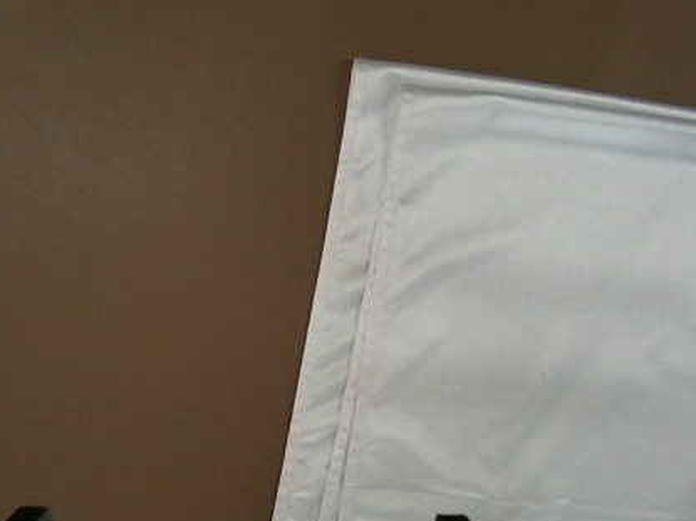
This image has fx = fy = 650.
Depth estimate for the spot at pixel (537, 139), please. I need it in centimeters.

57.1

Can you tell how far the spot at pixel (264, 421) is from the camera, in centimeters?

57.0

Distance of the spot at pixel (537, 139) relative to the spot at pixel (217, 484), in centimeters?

41.2

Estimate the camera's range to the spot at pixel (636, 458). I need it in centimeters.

60.2

